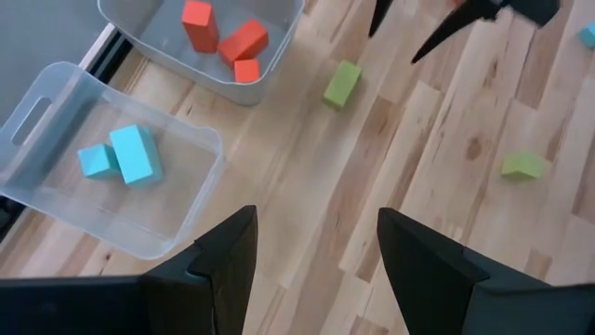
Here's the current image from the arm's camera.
what is distance between the blue bin at pixel 56,130 and pixel 327,290 Estimated: 37 centimeters.
What depth does the camera see the blue bin at pixel 56,130 at? Roughly 34 centimeters from the viewpoint.
At what distance from the camera does pixel 127,224 appear? That's 35 centimeters.
How far back from the lens is pixel 465,147? 41 centimeters or so.
What is the distance between pixel 146,191 and pixel 45,216, measured point to point? Straight line: 11 centimeters.
Report the depth value at pixel 45,216. Pixel 45,216 sits about 34 centimeters away.
